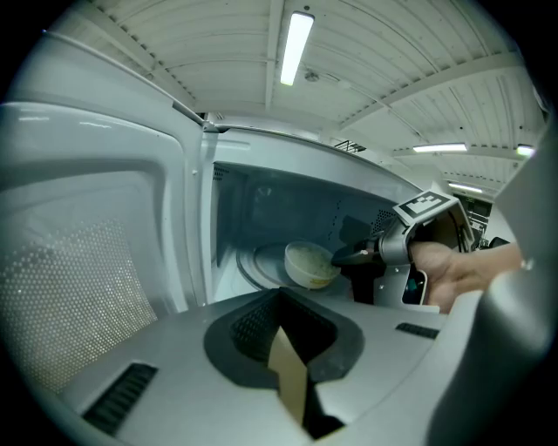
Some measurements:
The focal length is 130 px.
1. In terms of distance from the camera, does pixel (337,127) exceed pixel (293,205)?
yes
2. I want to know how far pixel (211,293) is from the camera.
Close to 15.9 centimetres.
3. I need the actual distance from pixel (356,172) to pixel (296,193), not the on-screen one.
Around 26.8 centimetres, point to point.
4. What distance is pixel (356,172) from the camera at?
Maybe 13.1 centimetres.
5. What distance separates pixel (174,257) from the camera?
Approximately 8.7 centimetres.
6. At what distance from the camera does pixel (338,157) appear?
It's roughly 12.4 centimetres from the lens.
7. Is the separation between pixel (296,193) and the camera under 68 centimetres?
yes
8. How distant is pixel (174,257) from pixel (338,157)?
approx 18.0 centimetres
